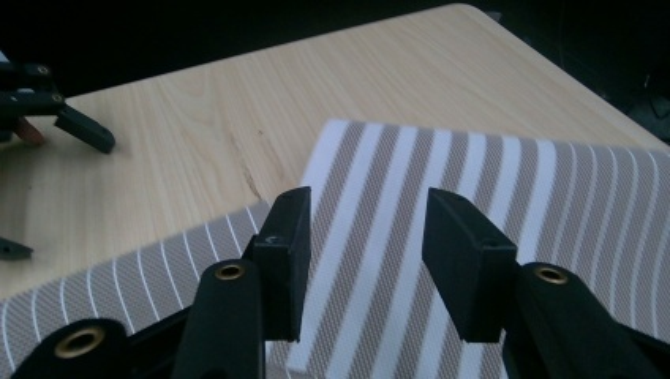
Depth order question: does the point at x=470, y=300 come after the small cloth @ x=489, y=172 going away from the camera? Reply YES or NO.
NO
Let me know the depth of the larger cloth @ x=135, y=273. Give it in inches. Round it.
8 inches, roughly.
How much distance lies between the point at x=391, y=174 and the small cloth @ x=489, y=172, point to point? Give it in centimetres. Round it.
About 8 centimetres apart.
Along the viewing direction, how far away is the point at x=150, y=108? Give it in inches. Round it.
Approximately 12 inches.
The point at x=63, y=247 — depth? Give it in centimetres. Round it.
The camera is 24 centimetres from the point at x=63, y=247.
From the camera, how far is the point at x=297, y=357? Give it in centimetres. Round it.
Looks like 20 centimetres.
